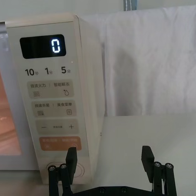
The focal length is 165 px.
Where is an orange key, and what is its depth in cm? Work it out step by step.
Position in the image: (58, 143)
Endpoints: (40, 143), (80, 143)
Size in the image = 80 - 40 = 40 px
True size: about 5.8 cm
Depth = focal length * true size / size in the image = 165 * 5.8 / 40 = 23.9 cm
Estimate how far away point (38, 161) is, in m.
0.242
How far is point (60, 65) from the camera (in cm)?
19.2
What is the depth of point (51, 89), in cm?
20.3
